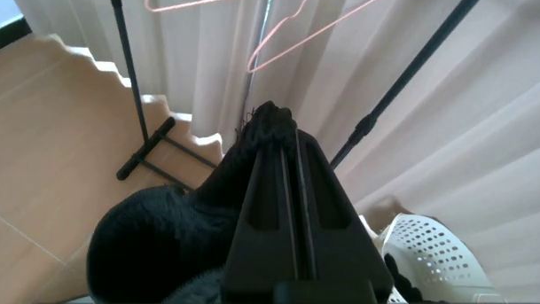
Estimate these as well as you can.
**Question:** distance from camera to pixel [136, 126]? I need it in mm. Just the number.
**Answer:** 1463

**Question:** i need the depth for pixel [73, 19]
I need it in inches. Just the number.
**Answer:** 54.4

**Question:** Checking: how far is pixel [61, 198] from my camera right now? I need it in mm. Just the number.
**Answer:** 1203

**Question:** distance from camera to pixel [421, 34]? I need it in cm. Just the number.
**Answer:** 63.5

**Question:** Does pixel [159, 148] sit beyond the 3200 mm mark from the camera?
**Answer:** No

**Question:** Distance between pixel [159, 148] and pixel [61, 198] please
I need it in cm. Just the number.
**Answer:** 45.8

